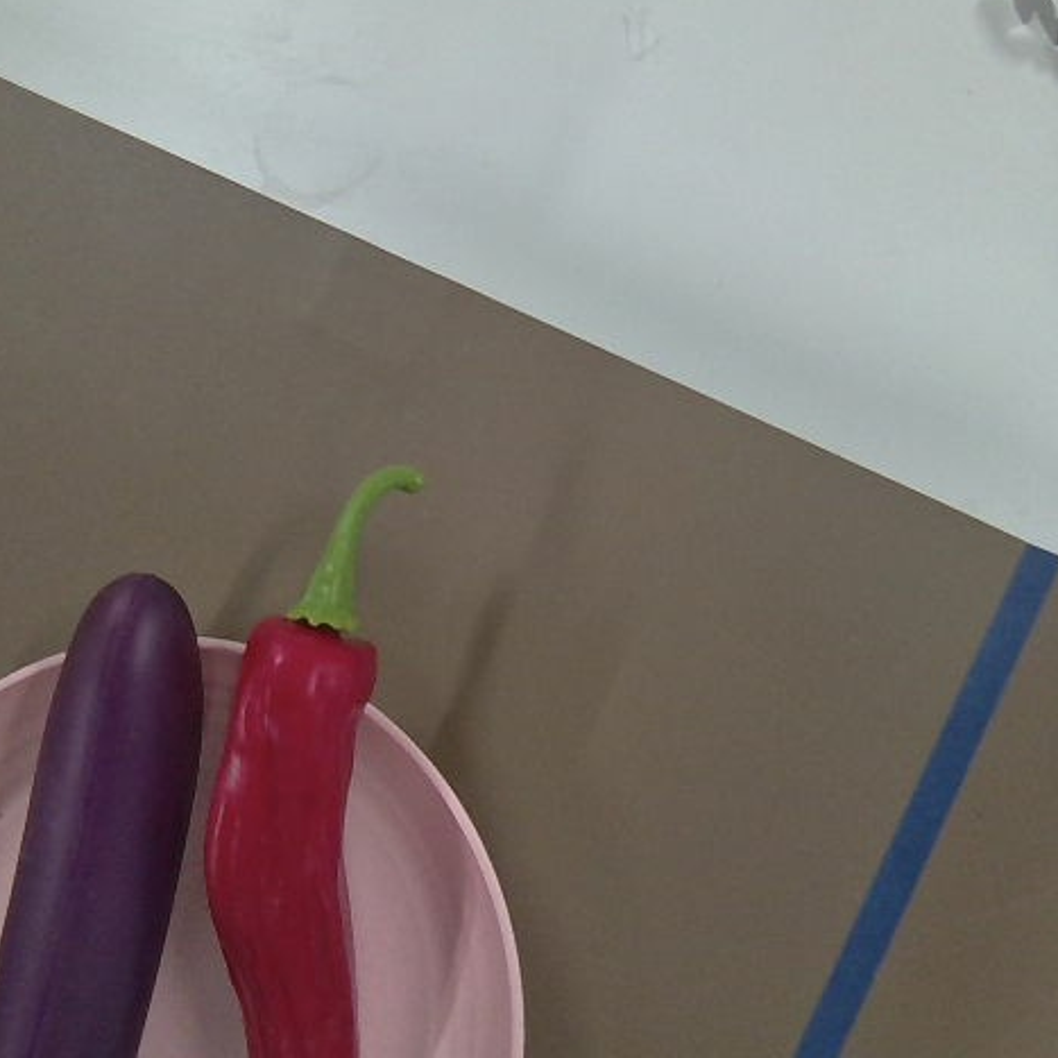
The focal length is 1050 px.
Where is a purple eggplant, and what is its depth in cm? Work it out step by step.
Pixel: (105, 832)
Endpoints: (29, 808), (184, 842)
Apparent size = √((184 - 29)² + (842 - 808)²) = 159 px
Physical size ≈ 3.9 cm
Distance = focal length · physical size / apparent size = 1050 · 3.9 / 159 = 25.8 cm
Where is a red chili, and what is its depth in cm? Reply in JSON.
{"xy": [306, 678], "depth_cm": 25.4}
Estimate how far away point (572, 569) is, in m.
0.316
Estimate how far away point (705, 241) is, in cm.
43.6
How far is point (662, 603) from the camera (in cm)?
31.1
